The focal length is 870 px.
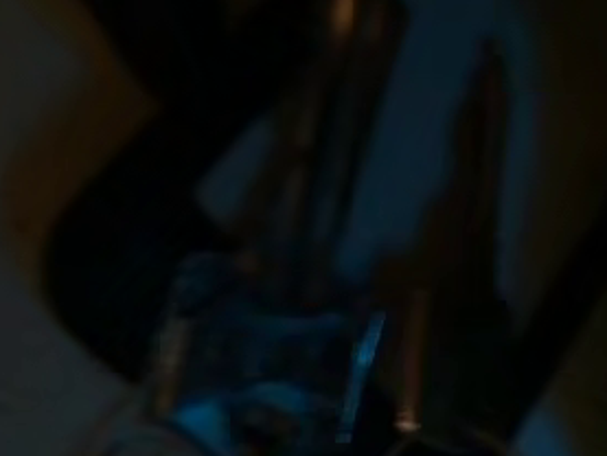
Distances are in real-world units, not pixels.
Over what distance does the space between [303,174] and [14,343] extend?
3.6cm

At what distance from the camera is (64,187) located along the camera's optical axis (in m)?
0.098

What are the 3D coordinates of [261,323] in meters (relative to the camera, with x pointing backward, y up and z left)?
(-0.087, -0.009, 0.004)

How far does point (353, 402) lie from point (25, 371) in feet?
0.117

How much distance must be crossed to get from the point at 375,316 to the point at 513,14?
0.138ft

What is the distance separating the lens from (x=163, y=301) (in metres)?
0.086

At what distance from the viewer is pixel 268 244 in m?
0.086

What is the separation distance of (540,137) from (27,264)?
62 mm

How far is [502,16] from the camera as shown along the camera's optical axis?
104mm

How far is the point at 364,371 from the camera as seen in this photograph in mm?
88

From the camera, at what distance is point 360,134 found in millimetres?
92

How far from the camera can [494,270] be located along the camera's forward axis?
10.2cm

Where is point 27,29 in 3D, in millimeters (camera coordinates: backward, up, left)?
(-98, 22, 31)

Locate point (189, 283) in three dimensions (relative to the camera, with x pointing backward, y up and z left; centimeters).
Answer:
(-8.5, -0.5, 1.1)

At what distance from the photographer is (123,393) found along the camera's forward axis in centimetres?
9.7

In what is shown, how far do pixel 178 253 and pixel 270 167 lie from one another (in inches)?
0.49

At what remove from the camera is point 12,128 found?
0.316 ft
